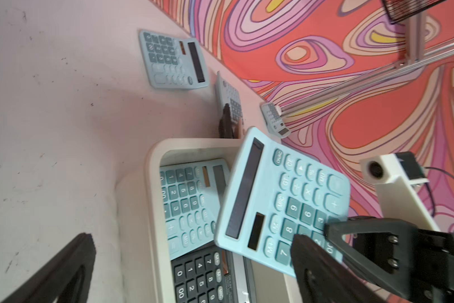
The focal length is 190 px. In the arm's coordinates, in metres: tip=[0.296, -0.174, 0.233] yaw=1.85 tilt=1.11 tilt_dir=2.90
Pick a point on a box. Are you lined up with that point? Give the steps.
Box: pixel (155, 221)
Going straight down, the gripper lands at: (78, 236)
Gap right in the image ≈ 0.021 m
Gap up in the image ≈ 0.014 m
Image right, in the arm's axes = (cos(yaw), sin(yaw)) = (cos(1.85), sin(1.85)) = (-0.276, 0.961)
Image up, in the arm's axes = (-sin(yaw), cos(yaw)) = (-0.961, -0.276)
Move = gap right · image right + gap up · image up = 0.021 · (-0.276, 0.961) + 0.014 · (-0.961, -0.276) = (-0.019, 0.016) m
Target = tip + move = (0.296, -0.174) + (-0.019, 0.016) = (0.277, -0.158) m
Length of the move = √((-0.019)² + 0.016²) = 0.025 m
Lined up (within 0.02 m)? 0.025 ≥ 0.02, so no
